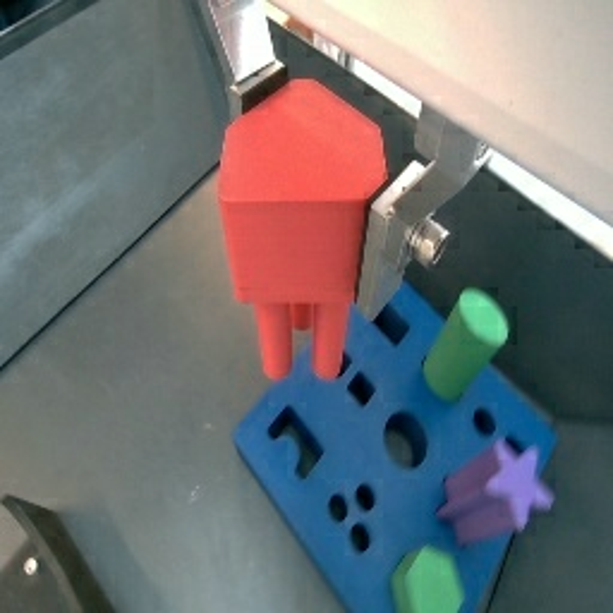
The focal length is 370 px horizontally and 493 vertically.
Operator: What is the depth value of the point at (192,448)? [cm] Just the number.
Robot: 40.5
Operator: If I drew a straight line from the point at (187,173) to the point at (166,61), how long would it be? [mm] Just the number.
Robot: 117
